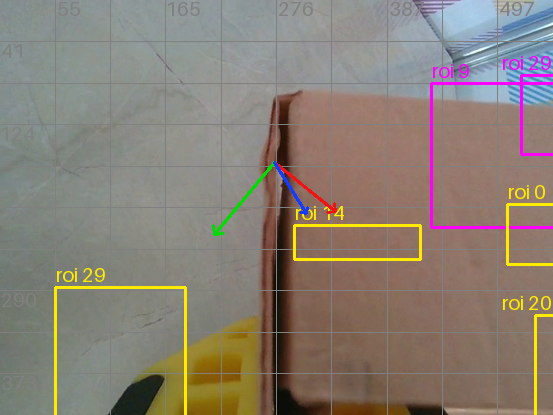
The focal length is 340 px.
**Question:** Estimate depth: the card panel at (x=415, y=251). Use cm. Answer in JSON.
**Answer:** {"answer_cm": 5.1}

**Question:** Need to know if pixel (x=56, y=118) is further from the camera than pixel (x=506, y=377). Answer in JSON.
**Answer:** {"answer": true}

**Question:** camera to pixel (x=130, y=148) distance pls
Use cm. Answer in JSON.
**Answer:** {"answer_cm": 14.0}

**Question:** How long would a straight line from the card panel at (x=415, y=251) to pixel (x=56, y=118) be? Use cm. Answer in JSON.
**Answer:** {"answer_cm": 12.6}

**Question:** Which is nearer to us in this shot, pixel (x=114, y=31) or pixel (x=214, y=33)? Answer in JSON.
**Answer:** {"answer": "pixel (x=114, y=31)"}

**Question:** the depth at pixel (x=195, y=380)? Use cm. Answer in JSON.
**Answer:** {"answer_cm": 6.5}

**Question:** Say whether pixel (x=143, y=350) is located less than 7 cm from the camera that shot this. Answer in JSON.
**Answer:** {"answer": false}

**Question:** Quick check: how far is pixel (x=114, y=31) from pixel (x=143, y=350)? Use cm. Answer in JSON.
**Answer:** {"answer_cm": 13.1}

